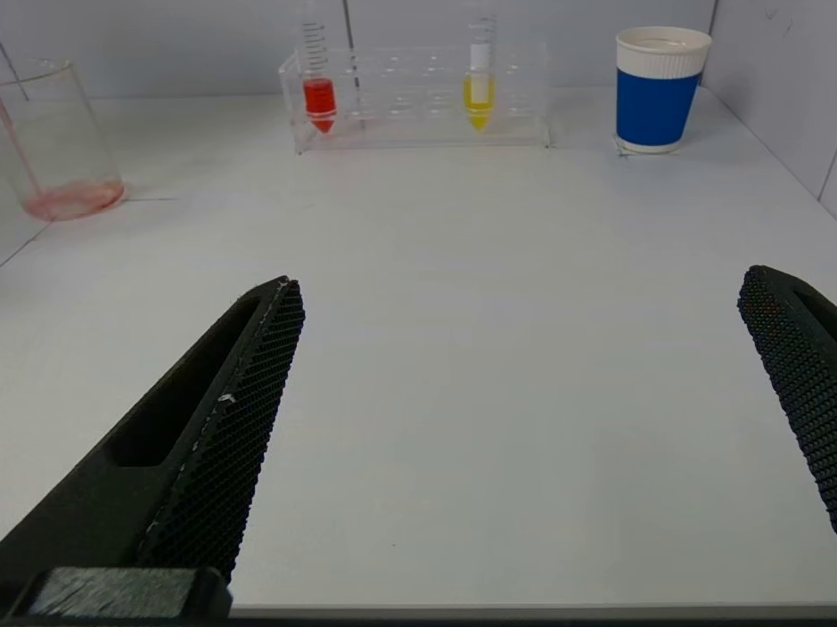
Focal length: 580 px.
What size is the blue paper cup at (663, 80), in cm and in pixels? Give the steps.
Real span ≈ 10.9 cm
Edges: (662, 152), (664, 27)
Apparent span = √((664 − 662)² + (152 − 27)²) = 125 px
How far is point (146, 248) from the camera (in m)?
0.414
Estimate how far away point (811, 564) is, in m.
0.219
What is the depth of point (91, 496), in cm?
7.2
